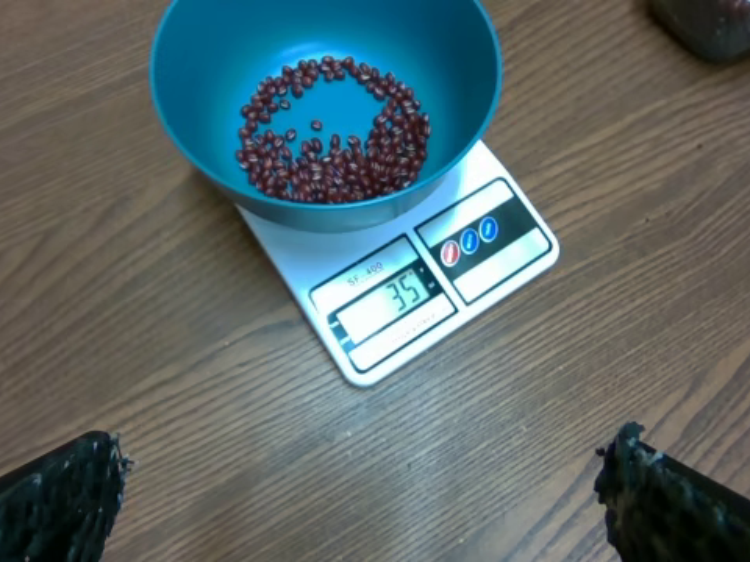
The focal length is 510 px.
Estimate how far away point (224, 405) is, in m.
0.286
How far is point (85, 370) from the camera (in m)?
0.290
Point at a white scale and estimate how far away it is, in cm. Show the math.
Pixel: (392, 281)
Opposite edges: (299, 302), (505, 170)
Apparent size = √((505 - 299)² + (302 - 170)²) = 245 px
Real size ≈ 15.1 cm
Depth = focal length × real size / apparent size = 510 × 15.1 / 245 = 31.4 cm
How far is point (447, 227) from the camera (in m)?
0.304
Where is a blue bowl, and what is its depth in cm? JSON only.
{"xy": [227, 46], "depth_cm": 28.4}
